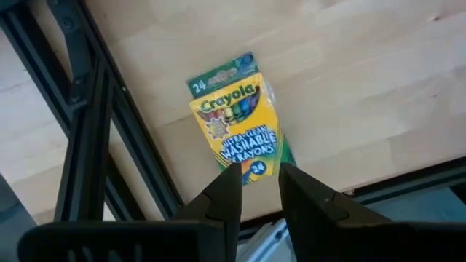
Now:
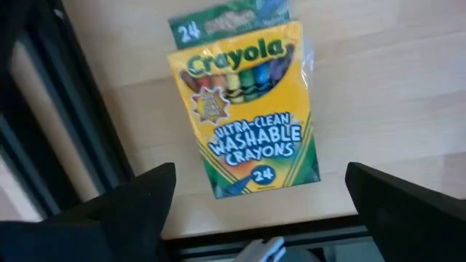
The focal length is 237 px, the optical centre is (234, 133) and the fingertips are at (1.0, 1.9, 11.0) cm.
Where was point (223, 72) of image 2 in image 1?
[221, 107]
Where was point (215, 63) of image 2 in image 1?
[216, 103]
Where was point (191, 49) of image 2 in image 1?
[201, 97]
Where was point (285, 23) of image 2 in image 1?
[253, 74]
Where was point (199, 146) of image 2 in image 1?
[215, 155]
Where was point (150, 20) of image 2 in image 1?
[175, 83]
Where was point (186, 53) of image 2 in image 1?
[199, 100]
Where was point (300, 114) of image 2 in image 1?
[272, 125]
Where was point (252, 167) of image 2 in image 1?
[250, 163]
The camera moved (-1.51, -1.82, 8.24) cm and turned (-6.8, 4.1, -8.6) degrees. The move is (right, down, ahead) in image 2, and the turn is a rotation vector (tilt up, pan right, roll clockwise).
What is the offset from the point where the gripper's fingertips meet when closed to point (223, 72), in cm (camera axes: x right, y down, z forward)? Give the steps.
Match in image 1: (221, 107)
Lens distortion: small
With the camera's turn undone = (221, 107) rotated by (6.8, -4.1, 8.6) degrees = (210, 75)
Parallax in x = 210 - 223 = -13 px
Pixels from centre = 210 - 234 = -24 px
Depth = (focal length * move right - pixels from centre * move ahead) / parallax = (237 * (-1.51) - (-24) * 8.24) / (-13) = (-357.87 - (-197.76)) / (-13) = -160.11 / (-13) = 12.3 cm
Right of the camera = (x - centre x) * depth / focal length = (223 - 234) * 12.3 / 237 = -0.6 cm
Down from the camera = (y - centre y) * depth / focal length = (72 - 133) * 12.3 / 237 = -3.2 cm
Offset = (right, down, depth) - fingertips = (-0.6, -3.2, 12.3) - (1.0, 1.9, 11.0) = (-1.6, -5.1, 1.3) cm
Is that point where the fingertips would close? no
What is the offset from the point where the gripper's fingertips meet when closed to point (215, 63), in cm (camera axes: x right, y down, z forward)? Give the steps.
Match in image 1: (216, 103)
Lens distortion: small
With the camera's turn undone = (216, 103) rotated by (6.8, -4.1, 8.6) degrees = (205, 70)
Parallax in x = 205 - 215 = -10 px
Pixels from centre = 205 - 234 = -29 px
Depth = (focal length * move right - pixels from centre * move ahead) / parallax = (237 * (-1.51) - (-29) * 8.24) / (-10) = (-357.87 - (-238.96)) / (-10) = -118.91 / (-10) = 11.9 cm
Right of the camera = (x - centre x) * depth / focal length = (215 - 234) * 11.9 / 237 = -1.0 cm
Down from the camera = (y - centre y) * depth / focal length = (63 - 133) * 11.9 / 237 = -3.5 cm
Offset = (right, down, depth) - fingertips = (-1.0, -3.5, 11.9) - (1.0, 1.9, 11.0) = (-2.0, -5.4, 0.9) cm
Is that point where the fingertips would close? no
